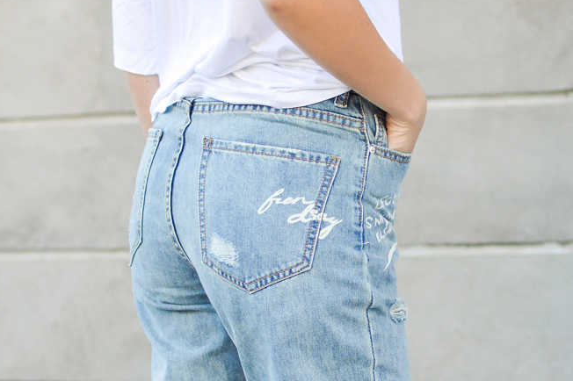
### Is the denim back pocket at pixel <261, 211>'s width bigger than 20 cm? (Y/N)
N.

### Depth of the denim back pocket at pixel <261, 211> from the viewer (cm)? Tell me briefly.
The camera is separated from the denim back pocket at pixel <261, 211> by 87.6 cm.

